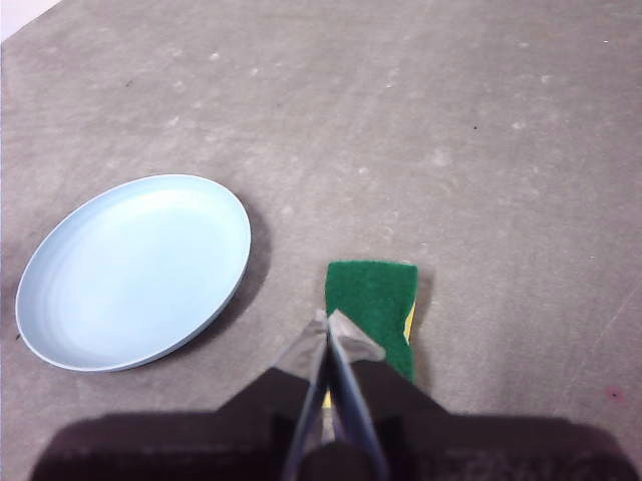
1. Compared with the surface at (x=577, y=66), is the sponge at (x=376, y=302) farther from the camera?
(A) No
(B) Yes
A
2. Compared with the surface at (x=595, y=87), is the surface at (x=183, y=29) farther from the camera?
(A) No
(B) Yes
B
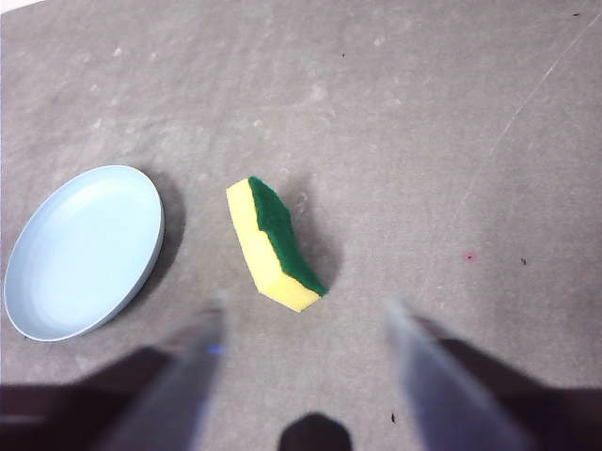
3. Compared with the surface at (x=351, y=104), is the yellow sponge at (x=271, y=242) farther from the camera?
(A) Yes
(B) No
B
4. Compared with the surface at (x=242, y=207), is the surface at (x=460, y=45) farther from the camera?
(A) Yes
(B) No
A
